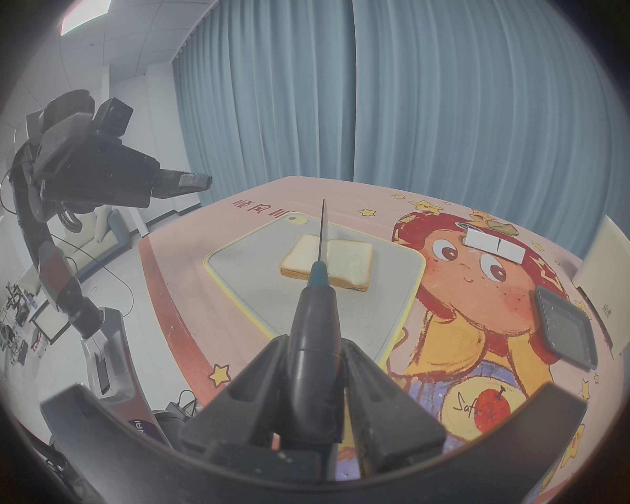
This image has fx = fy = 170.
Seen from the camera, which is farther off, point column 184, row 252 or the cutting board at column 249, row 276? Point column 184, row 252
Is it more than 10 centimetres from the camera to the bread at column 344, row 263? Yes
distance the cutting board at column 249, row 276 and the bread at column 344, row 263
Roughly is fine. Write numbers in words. Eleven centimetres
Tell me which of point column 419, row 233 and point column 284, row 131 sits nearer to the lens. Point column 419, row 233
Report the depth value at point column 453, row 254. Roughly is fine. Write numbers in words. Twenty-one centimetres
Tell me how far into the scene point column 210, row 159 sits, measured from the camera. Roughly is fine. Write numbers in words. One hundred eighty-two centimetres
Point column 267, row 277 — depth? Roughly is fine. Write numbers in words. Nineteen centimetres
